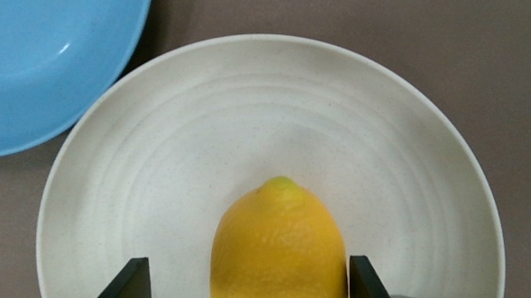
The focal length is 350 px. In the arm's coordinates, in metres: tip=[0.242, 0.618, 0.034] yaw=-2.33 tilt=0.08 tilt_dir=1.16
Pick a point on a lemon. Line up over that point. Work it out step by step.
Lemon: at (279, 266)
Where the gripper would land: (249, 263)
Error right in the picture ~ 0.016 m
Error up in the picture ~ 0.014 m
Picture right, in the arm's axes = (cos(yaw), sin(yaw)) = (cos(-2.33), sin(-2.33)) = (-0.688, -0.725)
Picture up, in the arm's axes = (-sin(yaw), cos(yaw)) = (0.725, -0.688)
Move = error right * picture right + error up * picture up = 0.016 * (-0.688, -0.725) + 0.014 * (0.725, -0.688) = (-0.001, -0.021) m
Goal = tip + move = (0.242, 0.618) + (-0.001, -0.021) = (0.241, 0.597) m
Length of the move = sqrt((-0.001)**2 + (-0.021)**2) = 0.021 m
Lined up already (within 0.02 m)? 0.021 >= 0.02, so no
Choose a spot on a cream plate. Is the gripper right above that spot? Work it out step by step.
Cream plate: at (415, 153)
Where the gripper would land: (249, 263)
Error right in the picture ~ 0.079 m
Error up in the picture ~ 0.049 m
Picture right, in the arm's axes = (cos(yaw), sin(yaw)) = (cos(-2.33), sin(-2.33)) = (-0.688, -0.725)
Picture up, in the arm's axes = (-sin(yaw), cos(yaw)) = (0.725, -0.688)
Move = error right * picture right + error up * picture up = 0.079 * (-0.688, -0.725) + 0.049 * (0.725, -0.688) = (-0.019, -0.091) m
Goal = tip + move = (0.242, 0.618) + (-0.019, -0.091) = (0.223, 0.527) m
Length of the move = sqrt((-0.019)**2 + (-0.091)**2) = 0.093 m
Lined up (within 0.02 m)? 0.093 >= 0.02, so no
